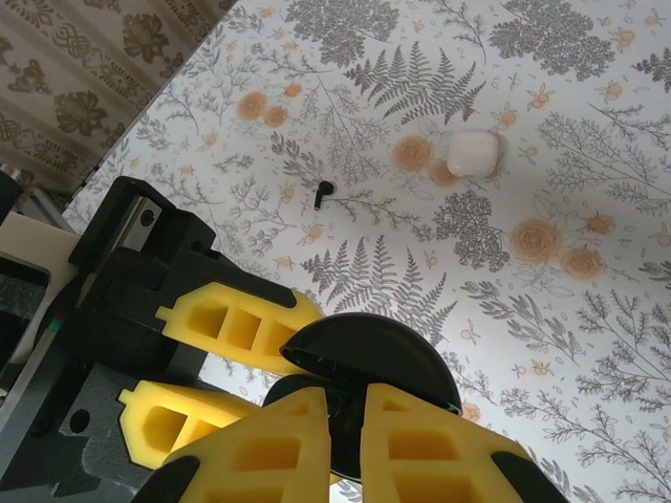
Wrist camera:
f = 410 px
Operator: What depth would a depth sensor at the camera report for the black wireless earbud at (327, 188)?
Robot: about 0.437 m
